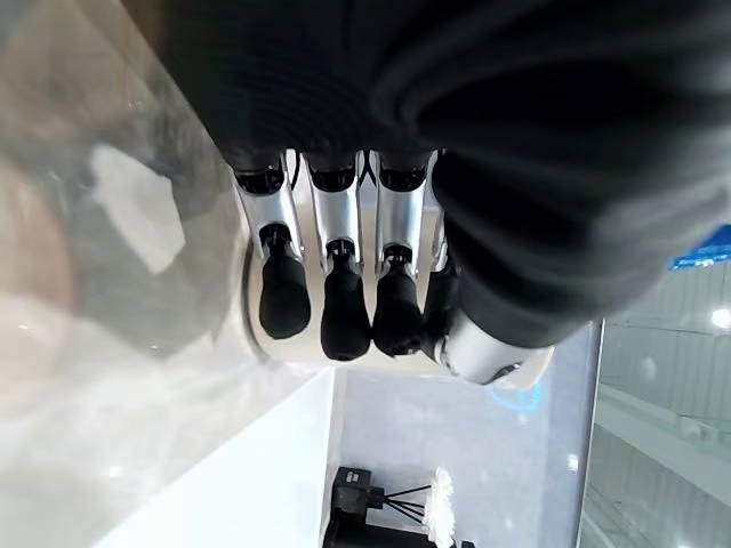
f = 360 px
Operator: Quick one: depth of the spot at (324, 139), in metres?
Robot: 0.075 metres
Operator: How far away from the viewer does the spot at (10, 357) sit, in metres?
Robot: 0.080 metres
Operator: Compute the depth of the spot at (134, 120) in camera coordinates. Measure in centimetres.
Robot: 10.9 centimetres
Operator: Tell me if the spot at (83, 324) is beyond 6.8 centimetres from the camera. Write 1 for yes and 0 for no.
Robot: 1
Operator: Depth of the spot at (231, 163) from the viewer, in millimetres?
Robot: 107 millimetres
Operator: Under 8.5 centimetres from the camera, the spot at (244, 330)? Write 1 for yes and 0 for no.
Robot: 0
